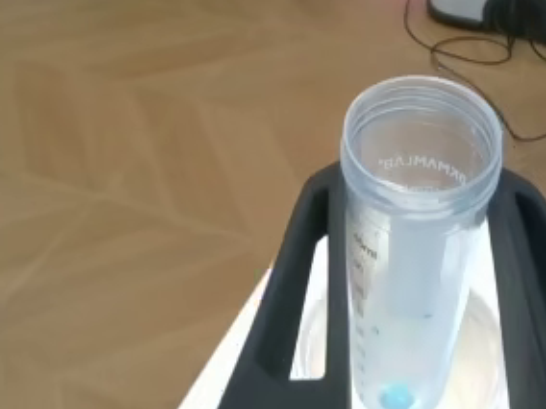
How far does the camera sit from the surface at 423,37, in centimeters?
~179.5 centimeters
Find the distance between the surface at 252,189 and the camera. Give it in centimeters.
~141.8 centimeters
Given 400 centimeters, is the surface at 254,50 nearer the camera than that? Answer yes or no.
Yes
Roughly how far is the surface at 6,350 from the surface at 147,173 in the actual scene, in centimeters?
~48.6 centimeters
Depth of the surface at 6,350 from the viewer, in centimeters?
~118.7 centimeters
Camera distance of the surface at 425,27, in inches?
~72.0 inches
